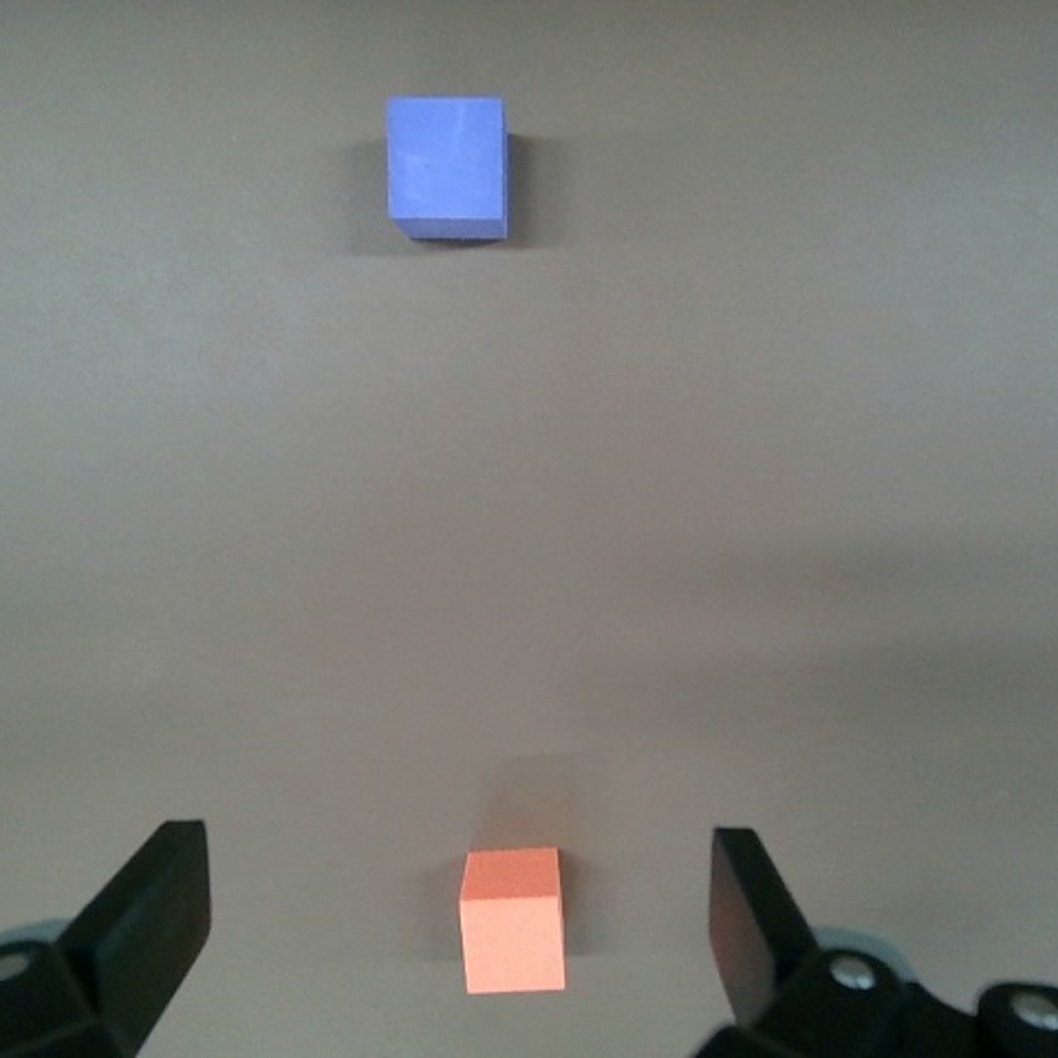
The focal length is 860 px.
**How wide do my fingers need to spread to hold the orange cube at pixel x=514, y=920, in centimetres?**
6.1 centimetres

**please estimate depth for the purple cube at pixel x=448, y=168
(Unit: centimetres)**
43.9 centimetres

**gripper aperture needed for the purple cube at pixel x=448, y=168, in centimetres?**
6.3 centimetres

